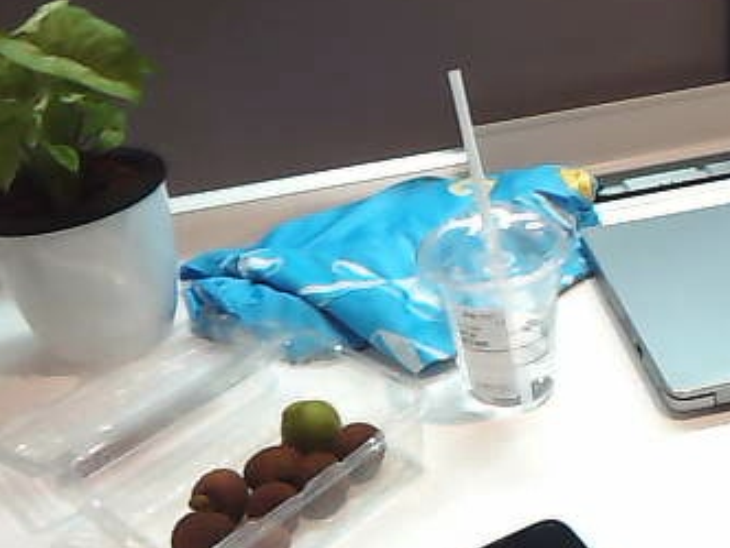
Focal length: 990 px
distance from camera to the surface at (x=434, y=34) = 0.91 m.
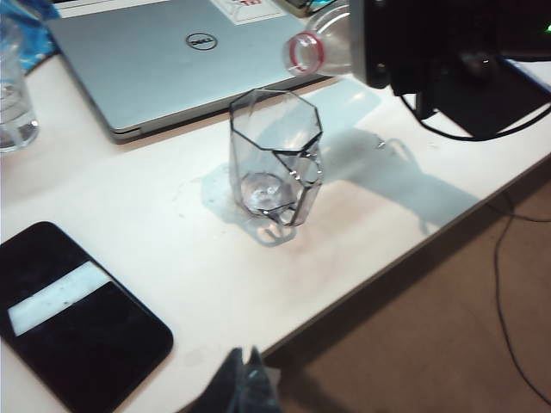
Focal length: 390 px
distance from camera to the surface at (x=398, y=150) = 0.48 m.
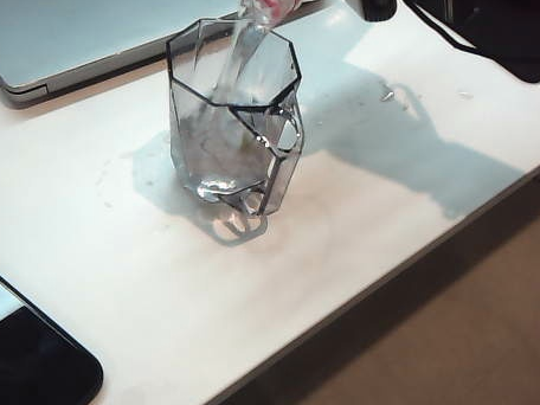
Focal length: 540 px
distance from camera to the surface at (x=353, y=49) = 0.51 m.
